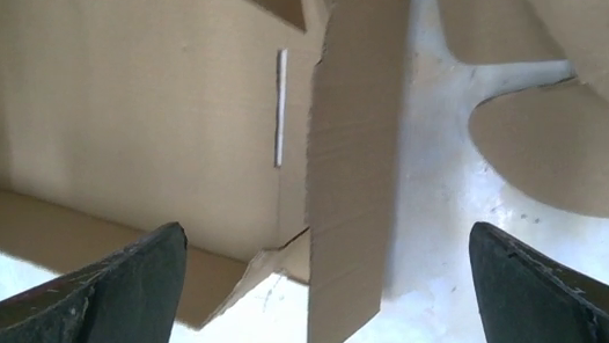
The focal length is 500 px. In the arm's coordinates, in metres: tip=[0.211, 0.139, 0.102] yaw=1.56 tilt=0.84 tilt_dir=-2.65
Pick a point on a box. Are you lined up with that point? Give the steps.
Box: pixel (110, 7)
Where the gripper would land if it went straight down: (424, 180)
Gap right in the image ≈ -0.193 m
Gap up in the image ≈ 0.087 m
Image right, in the arm's axes = (cos(yaw), sin(yaw)) = (cos(1.56), sin(1.56)) = (0.011, 1.000)
Image up, in the arm's axes = (-sin(yaw), cos(yaw)) = (-1.000, 0.011)
Move = gap right × image right + gap up × image up = -0.193 × (0.011, 1.000) + 0.087 × (-1.000, 0.011) = (-0.089, -0.192) m
Goal = tip + move = (0.211, 0.139) + (-0.089, -0.192) = (0.122, -0.053) m
Length of the move = √((-0.089)² + (-0.192)²) = 0.212 m
Lined up (within 0.02 m)? 0.212 ≥ 0.02, so no
